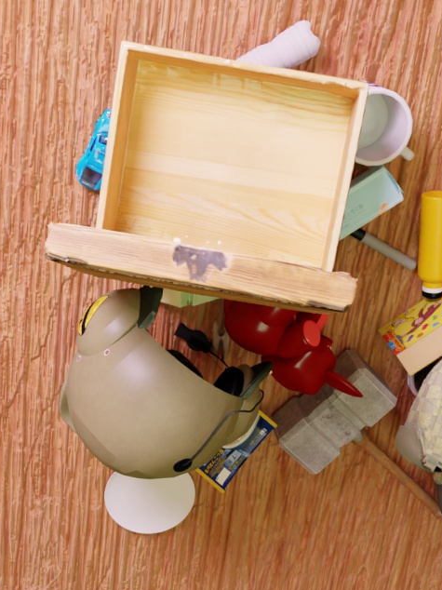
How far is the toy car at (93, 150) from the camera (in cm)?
106.6
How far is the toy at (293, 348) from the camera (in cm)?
113.2
